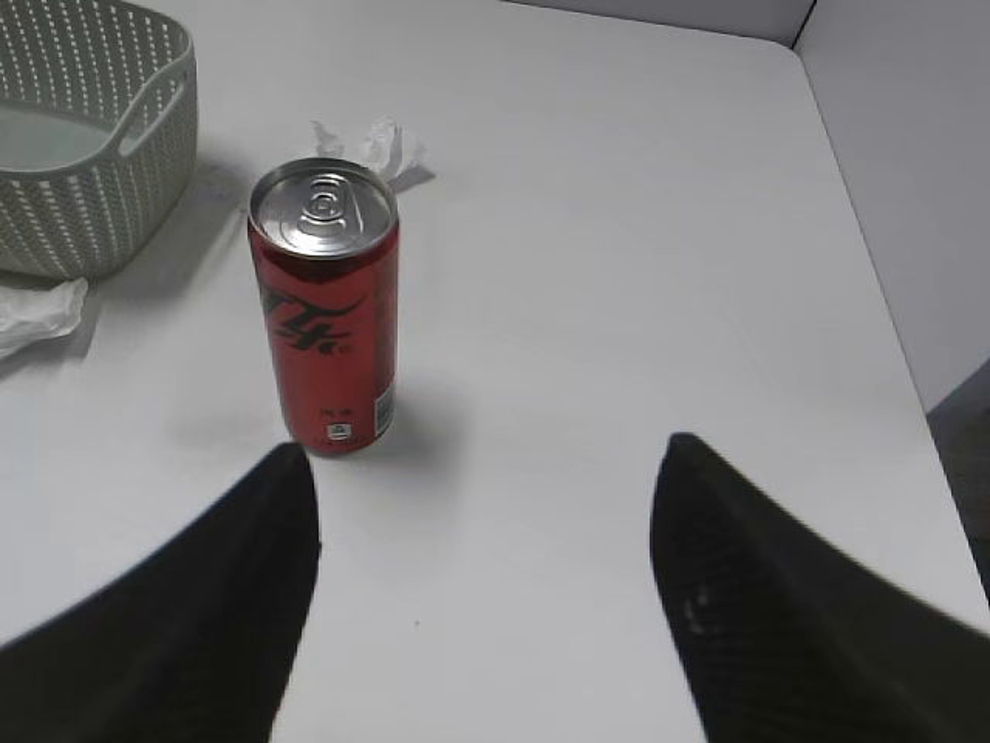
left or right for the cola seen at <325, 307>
Should be left.

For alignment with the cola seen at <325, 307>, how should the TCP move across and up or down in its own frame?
Shift 6.0 cm to the left and 3.4 cm down.

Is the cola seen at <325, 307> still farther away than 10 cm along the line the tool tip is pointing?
yes

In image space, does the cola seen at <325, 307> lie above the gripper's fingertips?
Yes.

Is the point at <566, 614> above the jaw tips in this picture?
No.

